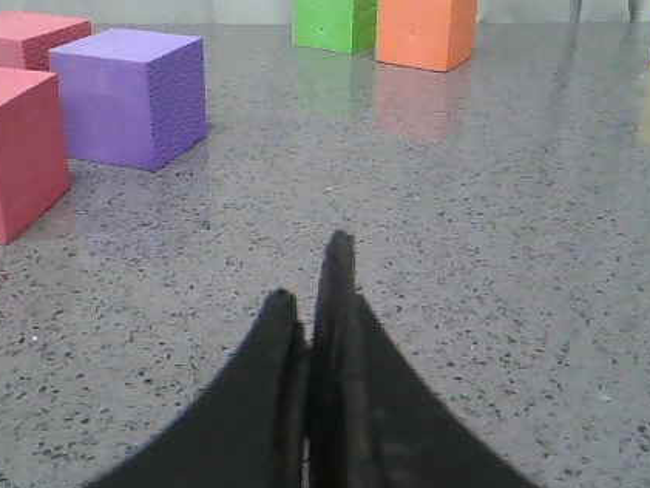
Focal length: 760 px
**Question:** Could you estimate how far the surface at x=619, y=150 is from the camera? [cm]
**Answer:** 43.8

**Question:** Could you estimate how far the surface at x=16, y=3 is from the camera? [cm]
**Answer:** 70.2

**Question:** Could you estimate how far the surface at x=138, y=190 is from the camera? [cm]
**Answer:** 38.0

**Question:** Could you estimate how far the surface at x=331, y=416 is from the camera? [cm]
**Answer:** 9.6

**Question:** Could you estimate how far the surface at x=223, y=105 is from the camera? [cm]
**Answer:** 50.3

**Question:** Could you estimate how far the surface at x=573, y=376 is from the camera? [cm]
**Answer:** 25.8

